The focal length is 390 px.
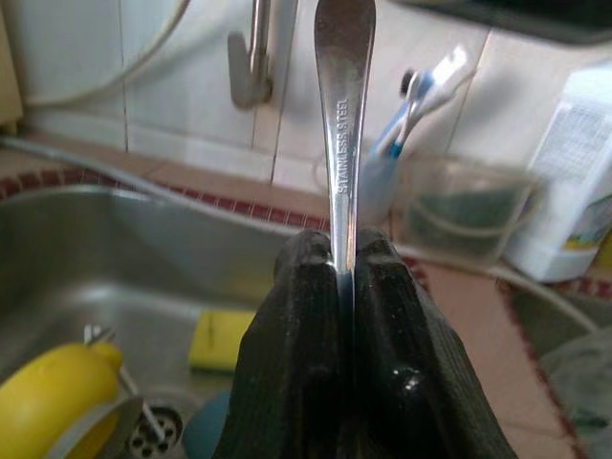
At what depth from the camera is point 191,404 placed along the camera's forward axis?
36.7cm

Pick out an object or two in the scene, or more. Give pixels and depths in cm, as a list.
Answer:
- stainless fork (341, 115): 9.1 cm

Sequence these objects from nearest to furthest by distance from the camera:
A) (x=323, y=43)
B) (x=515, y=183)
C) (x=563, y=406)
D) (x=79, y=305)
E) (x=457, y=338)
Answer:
(x=457, y=338) < (x=323, y=43) < (x=563, y=406) < (x=515, y=183) < (x=79, y=305)

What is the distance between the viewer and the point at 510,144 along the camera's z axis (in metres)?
0.41

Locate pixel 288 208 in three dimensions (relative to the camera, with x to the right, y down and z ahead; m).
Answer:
(-0.019, -0.017, 0.422)

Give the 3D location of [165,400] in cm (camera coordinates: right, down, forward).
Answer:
(-13.4, 16.8, 36.6)

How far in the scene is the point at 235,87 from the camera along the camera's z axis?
14.11 inches

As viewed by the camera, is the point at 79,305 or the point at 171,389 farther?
the point at 79,305

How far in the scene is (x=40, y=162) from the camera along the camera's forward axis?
1.353ft

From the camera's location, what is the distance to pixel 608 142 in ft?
1.01

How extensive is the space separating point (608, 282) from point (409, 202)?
232 mm

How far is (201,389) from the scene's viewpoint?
38.4 cm

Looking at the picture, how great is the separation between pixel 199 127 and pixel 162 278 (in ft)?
0.59

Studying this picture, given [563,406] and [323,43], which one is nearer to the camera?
[323,43]

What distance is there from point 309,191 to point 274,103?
108 mm

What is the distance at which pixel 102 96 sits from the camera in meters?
0.45

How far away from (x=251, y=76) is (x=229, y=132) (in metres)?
0.11

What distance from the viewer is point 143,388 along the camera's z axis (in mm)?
373
